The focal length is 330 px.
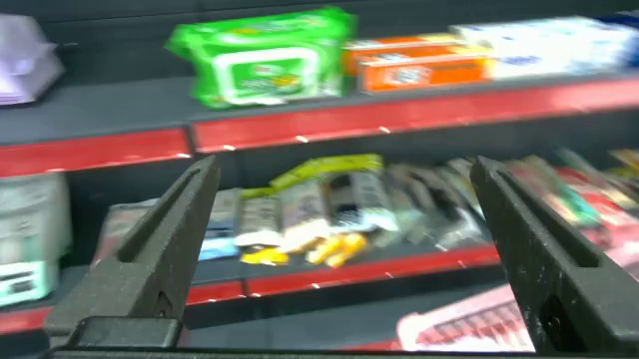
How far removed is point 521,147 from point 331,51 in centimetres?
80.8

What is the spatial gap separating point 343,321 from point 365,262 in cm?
37.8

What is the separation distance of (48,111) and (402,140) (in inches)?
28.89

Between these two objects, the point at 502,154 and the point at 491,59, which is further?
the point at 502,154

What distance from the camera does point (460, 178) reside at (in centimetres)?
87.7

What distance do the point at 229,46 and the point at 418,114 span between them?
0.27 meters

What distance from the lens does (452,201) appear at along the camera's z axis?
804 millimetres

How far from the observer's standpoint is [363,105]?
1.440ft

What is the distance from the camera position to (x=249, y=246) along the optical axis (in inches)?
30.27

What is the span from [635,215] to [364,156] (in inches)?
26.33

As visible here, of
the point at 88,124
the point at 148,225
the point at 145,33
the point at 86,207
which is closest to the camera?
the point at 148,225

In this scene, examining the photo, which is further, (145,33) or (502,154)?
(502,154)

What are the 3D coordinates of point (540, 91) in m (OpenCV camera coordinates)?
(0.322, -0.130, 0.468)

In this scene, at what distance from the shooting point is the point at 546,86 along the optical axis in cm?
46.6

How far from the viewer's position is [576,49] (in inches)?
18.57

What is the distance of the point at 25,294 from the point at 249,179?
1.791 feet

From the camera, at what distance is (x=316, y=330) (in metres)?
1.00

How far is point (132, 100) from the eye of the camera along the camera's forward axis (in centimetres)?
48.0

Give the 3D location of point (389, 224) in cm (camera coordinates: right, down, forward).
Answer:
(15.7, 9.7, 71.2)

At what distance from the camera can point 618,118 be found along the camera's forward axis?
0.93 m

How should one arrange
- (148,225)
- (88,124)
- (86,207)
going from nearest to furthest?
(148,225)
(88,124)
(86,207)

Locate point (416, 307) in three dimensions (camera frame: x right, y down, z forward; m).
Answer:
(0.309, 0.397, 1.018)

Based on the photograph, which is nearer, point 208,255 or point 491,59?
point 491,59
